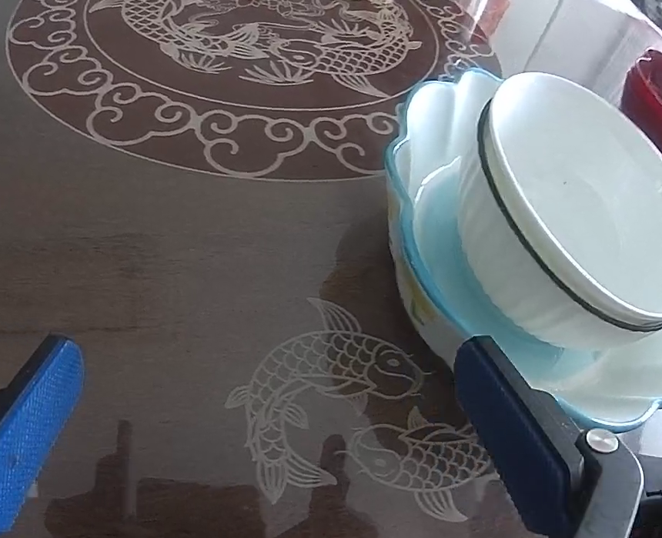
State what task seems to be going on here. The gripper seems to be handling or stacking bowls on a table.
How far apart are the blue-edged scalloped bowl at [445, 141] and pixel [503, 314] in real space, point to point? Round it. 0.09 m
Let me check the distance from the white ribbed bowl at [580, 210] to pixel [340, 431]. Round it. 0.13 m
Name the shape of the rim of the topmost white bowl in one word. Round
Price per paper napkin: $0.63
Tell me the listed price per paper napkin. The listed price is $0.63 per paper napkin.
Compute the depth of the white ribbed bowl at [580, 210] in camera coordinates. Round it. 0.19 m
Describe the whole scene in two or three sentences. A dark, glossy table is decorated with pale fish drawings and a large circular design with swirling borders. On the right, white bowls rest tilted inside a larger scalloped bowl with a blue edge. Two blue-padded gripper fingers reach in from the lower part of the view.
